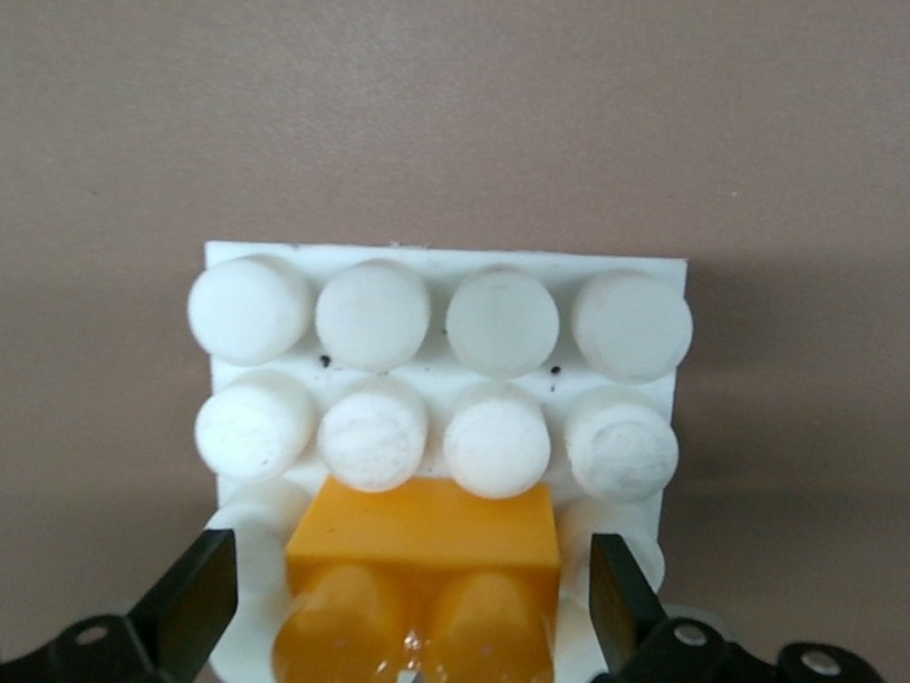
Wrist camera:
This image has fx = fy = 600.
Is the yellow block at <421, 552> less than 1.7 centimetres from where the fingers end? no
